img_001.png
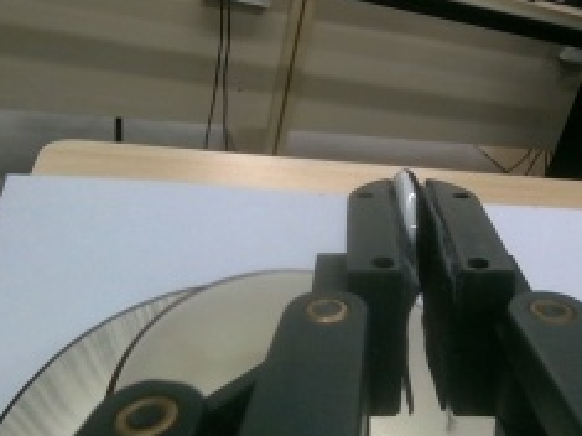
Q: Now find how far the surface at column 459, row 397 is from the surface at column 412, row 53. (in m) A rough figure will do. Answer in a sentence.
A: The surface at column 412, row 53 and the surface at column 459, row 397 are 1.5 m apart.
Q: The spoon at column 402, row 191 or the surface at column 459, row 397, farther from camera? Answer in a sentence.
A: Depth comparison of the spoon at column 402, row 191 and the surface at column 459, row 397: the farther is the spoon at column 402, row 191.
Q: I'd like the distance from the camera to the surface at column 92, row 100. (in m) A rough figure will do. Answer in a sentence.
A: The range from the camera to the surface at column 92, row 100 is 1.3 m.
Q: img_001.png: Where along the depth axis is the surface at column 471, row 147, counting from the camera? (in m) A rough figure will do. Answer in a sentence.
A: From the lens, the surface at column 471, row 147 is about 1.9 m away.
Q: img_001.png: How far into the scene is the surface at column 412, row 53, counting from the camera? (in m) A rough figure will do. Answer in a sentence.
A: The surface at column 412, row 53 appears at a camera distance of 1.5 m.
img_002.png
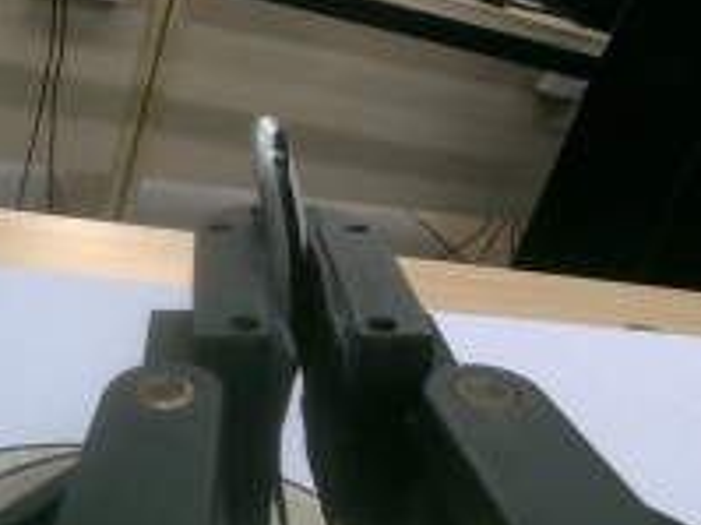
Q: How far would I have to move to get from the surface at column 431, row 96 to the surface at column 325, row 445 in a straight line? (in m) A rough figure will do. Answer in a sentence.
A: Measured in 3D, the distance from the surface at column 431, row 96 to the surface at column 325, row 445 is 1.6 m.
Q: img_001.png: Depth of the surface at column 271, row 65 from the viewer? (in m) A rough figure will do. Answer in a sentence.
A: The z-distance from the camera to the surface at column 271, row 65 is 1.4 m.
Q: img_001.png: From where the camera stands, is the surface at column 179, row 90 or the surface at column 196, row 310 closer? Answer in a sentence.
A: Out of the surface at column 179, row 90 and the surface at column 196, row 310, closest to the camera is the surface at column 196, row 310.
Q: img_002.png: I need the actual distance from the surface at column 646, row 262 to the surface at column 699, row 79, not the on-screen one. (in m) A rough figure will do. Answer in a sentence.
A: The direct distance between the surface at column 646, row 262 and the surface at column 699, row 79 works out to 0.4 m.
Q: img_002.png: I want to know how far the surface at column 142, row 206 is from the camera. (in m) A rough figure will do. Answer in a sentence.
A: The range from the camera to the surface at column 142, row 206 is 1.5 m.
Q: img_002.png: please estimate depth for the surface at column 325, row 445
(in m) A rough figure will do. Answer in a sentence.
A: The surface at column 325, row 445 sits 0.1 m from the camera.
